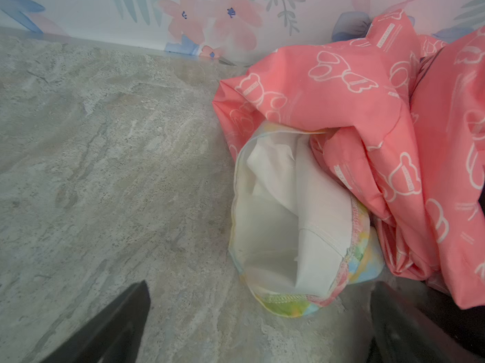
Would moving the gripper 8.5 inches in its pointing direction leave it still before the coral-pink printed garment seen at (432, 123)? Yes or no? no
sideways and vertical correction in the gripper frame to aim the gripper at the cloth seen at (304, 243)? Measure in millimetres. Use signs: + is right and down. (38, 49)
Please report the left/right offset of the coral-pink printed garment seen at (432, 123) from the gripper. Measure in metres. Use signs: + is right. 0.141
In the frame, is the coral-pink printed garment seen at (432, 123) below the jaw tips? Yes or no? no
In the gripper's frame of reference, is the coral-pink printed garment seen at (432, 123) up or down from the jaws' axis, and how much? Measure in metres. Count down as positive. -0.031
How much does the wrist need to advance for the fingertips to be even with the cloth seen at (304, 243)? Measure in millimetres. 75
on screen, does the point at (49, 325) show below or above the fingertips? below
